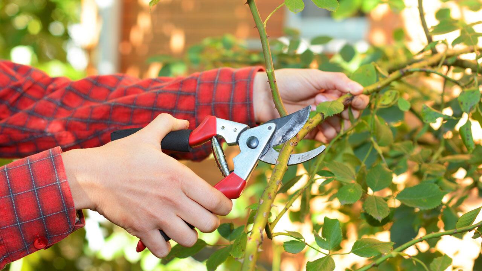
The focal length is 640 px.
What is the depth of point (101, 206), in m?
0.568
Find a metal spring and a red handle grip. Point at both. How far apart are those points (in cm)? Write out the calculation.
Metal spring: pixel (220, 157), depth ≈ 61.3 cm
Red handle grip: pixel (224, 187), depth ≈ 59.9 cm
Gap in the image plane ≈ 2.8 cm
Depth gap = 61.3 - 59.9 = 1.4 cm
Total distance = √(gap in the image plane² + depth gap²) = √(2.8² + 1.4²) = 3.1 cm
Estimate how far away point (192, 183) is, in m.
0.569
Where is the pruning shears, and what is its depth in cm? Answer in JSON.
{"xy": [240, 137], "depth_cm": 62.5}
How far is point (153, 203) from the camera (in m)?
0.570
